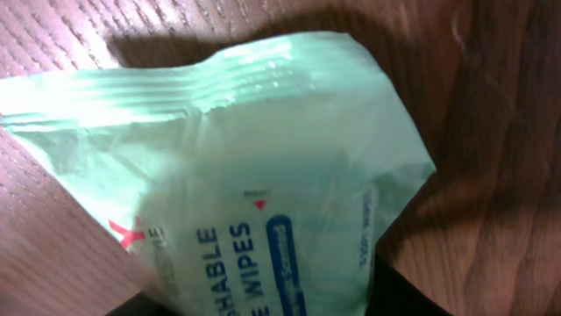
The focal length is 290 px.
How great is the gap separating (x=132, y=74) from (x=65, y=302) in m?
0.13

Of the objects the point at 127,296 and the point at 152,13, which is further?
the point at 127,296

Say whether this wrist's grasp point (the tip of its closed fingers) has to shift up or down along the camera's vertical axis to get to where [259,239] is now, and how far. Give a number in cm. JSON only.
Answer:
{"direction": "up", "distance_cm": 1.7}

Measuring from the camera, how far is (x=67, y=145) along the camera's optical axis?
0.215 ft

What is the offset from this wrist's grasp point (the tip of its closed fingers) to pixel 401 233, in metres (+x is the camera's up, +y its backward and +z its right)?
(0.006, -0.008, 0.044)

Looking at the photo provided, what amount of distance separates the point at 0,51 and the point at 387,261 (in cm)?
13.7

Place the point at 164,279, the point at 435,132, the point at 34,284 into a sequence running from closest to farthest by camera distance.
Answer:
the point at 164,279, the point at 435,132, the point at 34,284

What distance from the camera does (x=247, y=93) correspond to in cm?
6.1

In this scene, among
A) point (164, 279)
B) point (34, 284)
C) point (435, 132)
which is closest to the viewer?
point (164, 279)

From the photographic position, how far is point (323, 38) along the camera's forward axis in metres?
0.07

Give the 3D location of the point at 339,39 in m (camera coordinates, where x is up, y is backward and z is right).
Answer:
(0.028, -0.065, 0.013)

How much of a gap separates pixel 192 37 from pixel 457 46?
0.207ft

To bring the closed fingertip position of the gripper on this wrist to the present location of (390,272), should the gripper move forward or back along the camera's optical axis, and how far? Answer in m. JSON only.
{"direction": "back", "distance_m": 0.023}

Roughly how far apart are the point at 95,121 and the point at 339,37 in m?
0.06

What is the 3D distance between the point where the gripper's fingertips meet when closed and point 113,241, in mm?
64

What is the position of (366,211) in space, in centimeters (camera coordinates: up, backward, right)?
(-1.2, -6.4, 1.9)

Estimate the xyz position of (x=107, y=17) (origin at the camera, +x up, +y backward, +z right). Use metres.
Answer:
(0.033, -0.065, -0.041)

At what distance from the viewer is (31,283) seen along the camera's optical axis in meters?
0.12

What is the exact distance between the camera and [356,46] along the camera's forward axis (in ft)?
0.22

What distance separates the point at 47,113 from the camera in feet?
0.22

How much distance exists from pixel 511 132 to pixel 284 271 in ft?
0.24

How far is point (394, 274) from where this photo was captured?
71mm

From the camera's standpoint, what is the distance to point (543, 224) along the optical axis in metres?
0.10

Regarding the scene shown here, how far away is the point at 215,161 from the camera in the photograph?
0.06 m

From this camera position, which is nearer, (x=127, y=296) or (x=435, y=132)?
(x=435, y=132)

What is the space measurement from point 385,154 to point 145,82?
0.193 ft

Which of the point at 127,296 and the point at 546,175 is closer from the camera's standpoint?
the point at 546,175
